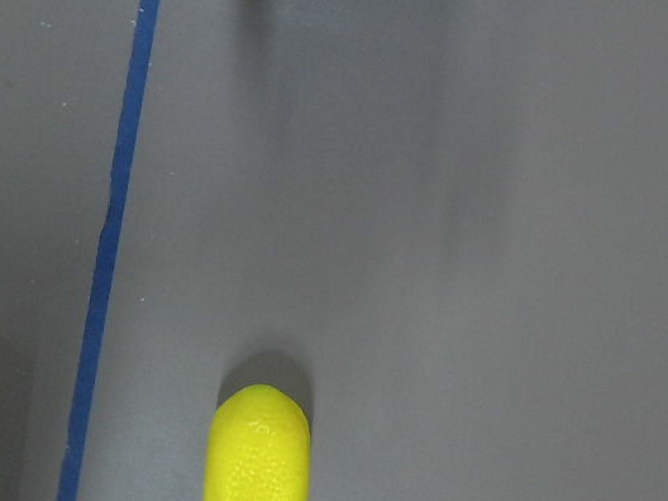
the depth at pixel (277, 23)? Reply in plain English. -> It's about 12.2 in away.
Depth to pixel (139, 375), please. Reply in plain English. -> I'd say 12.0 in.
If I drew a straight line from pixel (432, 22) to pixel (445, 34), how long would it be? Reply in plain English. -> It comes to 0.4 in.
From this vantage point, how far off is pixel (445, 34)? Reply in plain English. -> 12.6 in from the camera.
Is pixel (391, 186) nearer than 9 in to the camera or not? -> No
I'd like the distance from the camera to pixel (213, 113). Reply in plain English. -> The camera is 12.1 in from pixel (213, 113).
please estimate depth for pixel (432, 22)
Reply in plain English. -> It's roughly 12.6 in from the lens.
